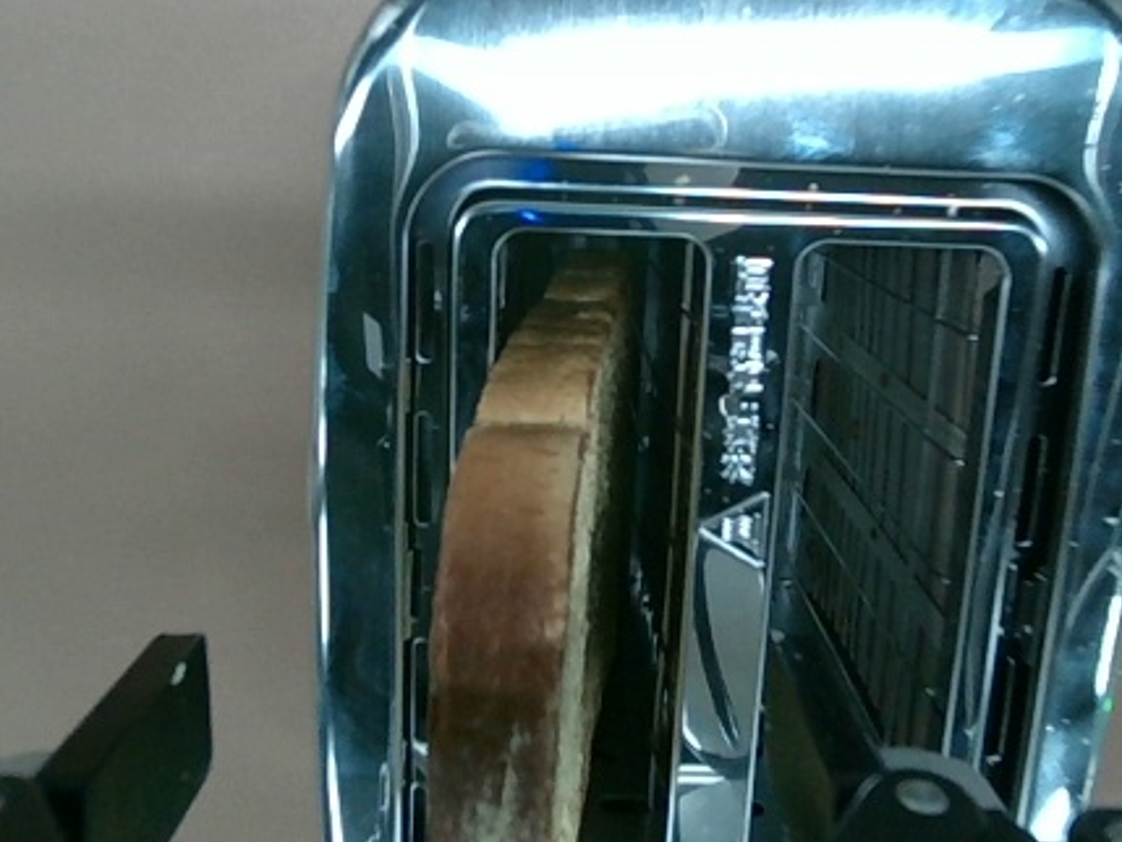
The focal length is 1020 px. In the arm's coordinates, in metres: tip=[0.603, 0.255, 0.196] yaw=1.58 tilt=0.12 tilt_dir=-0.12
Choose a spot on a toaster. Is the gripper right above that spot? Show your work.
Toaster: pixel (867, 142)
Where the gripper would land: (488, 661)
Gap right in the image ≈ 0.065 m
Gap up in the image ≈ 0.081 m
Image right, in the arm's axes = (cos(yaw), sin(yaw)) = (cos(1.58), sin(1.58)) = (-0.009, 1.000)
Image up, in the arm's axes = (-sin(yaw), cos(yaw)) = (-1.000, -0.009)
Move = gap right × image right + gap up × image up = 0.065 × (-0.009, 1.000) + 0.081 × (-1.000, -0.009) = (-0.082, 0.064) m
New position = tip + move = (0.603, 0.255) + (-0.082, 0.064) = (0.521, 0.319) m
Length of the move = √((-0.082)² + 0.064²) = 0.104 m
Lined up (within 0.02 m)? 0.104 ≥ 0.02, so no
